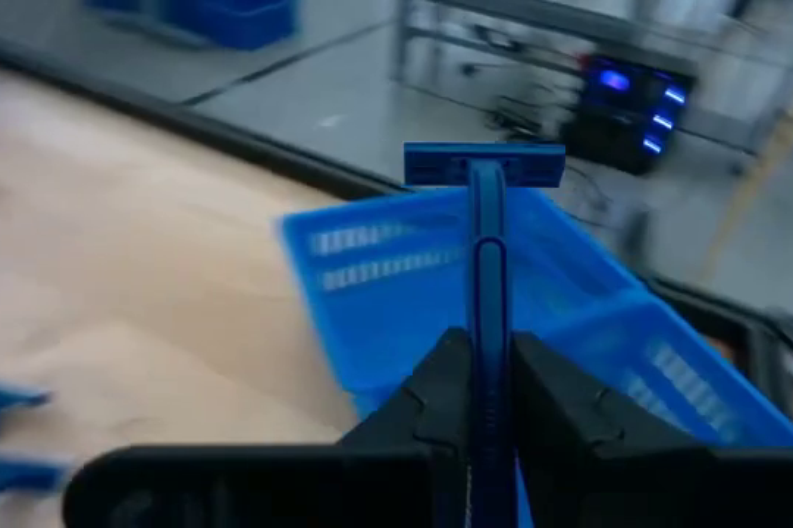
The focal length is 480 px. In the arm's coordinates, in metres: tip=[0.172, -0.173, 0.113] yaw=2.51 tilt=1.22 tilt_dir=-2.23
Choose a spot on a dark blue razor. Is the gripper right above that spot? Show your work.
Dark blue razor: at (478, 250)
Going straight down, the gripper lands at: (484, 347)
Gap right in the image ~ -0.003 m
Gap up in the image ~ 0.011 m
Image right, in the arm's axes = (cos(yaw), sin(yaw)) = (cos(2.51), sin(2.51)) = (-0.807, 0.590)
Image up, in the arm's axes = (-sin(yaw), cos(yaw)) = (-0.590, -0.807)
Move = gap right * image right + gap up * image up = -0.003 * (-0.807, 0.590) + 0.011 * (-0.590, -0.807) = (-0.004, -0.011) m
New position = tip + move = (0.172, -0.173) + (-0.004, -0.011) = (0.168, -0.184) m
Length of the move = sqrt((-0.004)**2 + (-0.011)**2) = 0.012 m
Lined up (within 0.02 m)? 0.012 < 0.02, so yes
